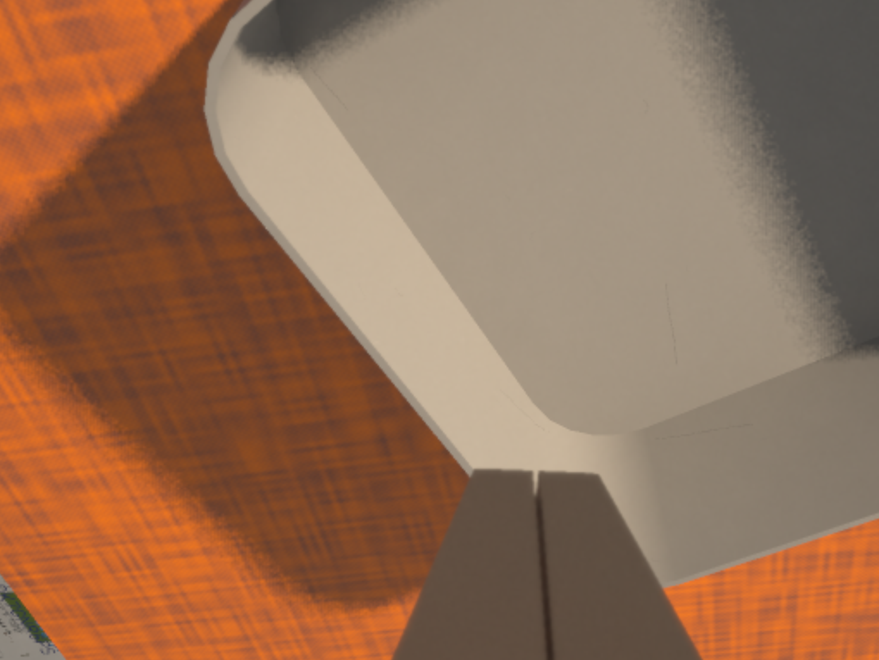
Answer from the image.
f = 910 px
tool tip to the bin at (x=666, y=202) (mm)	157
tool tip to pixel (x=278, y=207) along axis (mm)	89
pixel (x=155, y=335) left or right of hand	left
pixel (x=314, y=392) distance (gripper tips) (mm)	196
pixel (x=278, y=207) side relative to gripper (left/right)	left
approach-axis distance from the fingertips to pixel (x=155, y=335) (mm)	149
